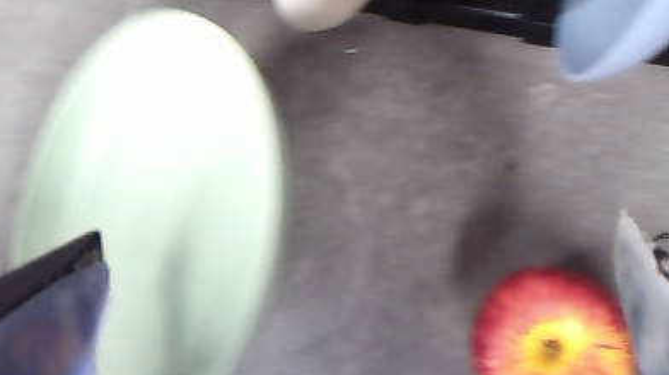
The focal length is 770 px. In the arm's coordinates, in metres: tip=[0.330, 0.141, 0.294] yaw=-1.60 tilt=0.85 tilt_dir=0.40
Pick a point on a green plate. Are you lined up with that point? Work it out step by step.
Green plate: pixel (159, 149)
Where the gripper would land if lowered vertically: (587, 347)
Error right in the image ≈ -0.204 m
Error up in the image ≈ 0.100 m
Image right, in the arm's axes = (cos(yaw), sin(yaw)) = (cos(-1.60), sin(-1.60)) = (-0.029, -1.000)
Image up, in the arm's axes = (-sin(yaw), cos(yaw)) = (1.000, -0.029)
Move = error right × image right + error up × image up = -0.204 × (-0.029, -1.000) + 0.100 × (1.000, -0.029) = (0.106, 0.201) m
New position = tip + move = (0.330, 0.141) + (0.106, 0.201) = (0.436, 0.342) m
Length of the move = √(0.106² + 0.201²) = 0.227 m
Lined up (within 0.02 m)? 0.227 ≥ 0.02, so no
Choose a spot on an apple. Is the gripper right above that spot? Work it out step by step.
Apple: pixel (553, 363)
Where the gripper would land if lowered vertically: (587, 347)
Error right in the image ≈ -0.015 m
Error up in the image ≈ -0.006 m
Image right, in the arm's axes = (cos(yaw), sin(yaw)) = (cos(-1.60), sin(-1.60)) = (-0.029, -1.000)
Image up, in the arm's axes = (-sin(yaw), cos(yaw)) = (1.000, -0.029)
Move = error right × image right + error up × image up = -0.015 × (-0.029, -1.000) + (-0.006) × (1.000, -0.029) = (-0.006, 0.015) m
New position = tip + move = (0.330, 0.141) + (-0.006, 0.015) = (0.324, 0.156) m
Length of the move = √((-0.006)² + 0.015²) = 0.016 m
Lined up (within 0.02 m)? 0.016 < 0.02, so yes
